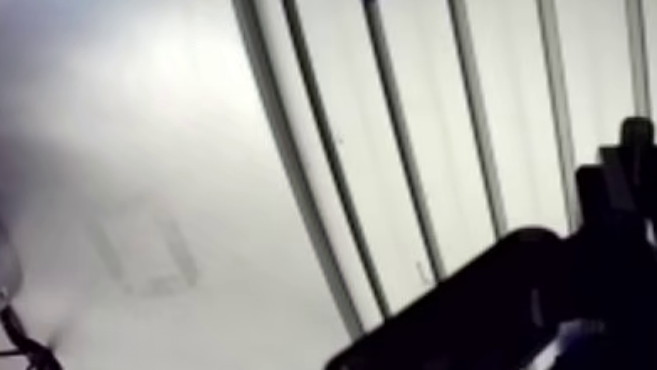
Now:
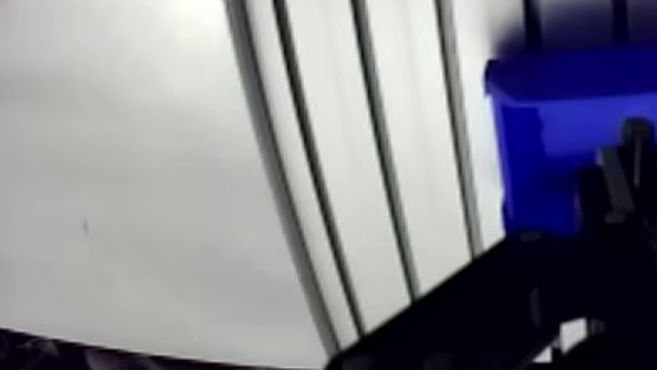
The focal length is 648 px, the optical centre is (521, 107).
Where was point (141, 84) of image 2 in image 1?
[275, 363]
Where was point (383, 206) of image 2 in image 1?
out of view
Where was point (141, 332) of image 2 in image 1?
out of view
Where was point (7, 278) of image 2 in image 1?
out of view
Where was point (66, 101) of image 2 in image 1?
[204, 366]
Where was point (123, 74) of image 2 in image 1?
[257, 356]
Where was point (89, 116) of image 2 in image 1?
out of view
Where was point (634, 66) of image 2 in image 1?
out of view
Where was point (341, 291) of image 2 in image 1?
out of view
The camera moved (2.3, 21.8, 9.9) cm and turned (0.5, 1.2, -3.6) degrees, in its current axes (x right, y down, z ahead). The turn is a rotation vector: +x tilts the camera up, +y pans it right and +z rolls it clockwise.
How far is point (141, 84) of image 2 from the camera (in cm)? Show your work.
Same point in image 1: (275, 363)
Lens distortion: too large to triangulate
Estimated depth ~ 37.2 cm
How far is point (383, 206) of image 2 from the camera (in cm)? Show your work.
Same point in image 1: out of view, so can't triangulate
Estimated depth ~ 41.7 cm
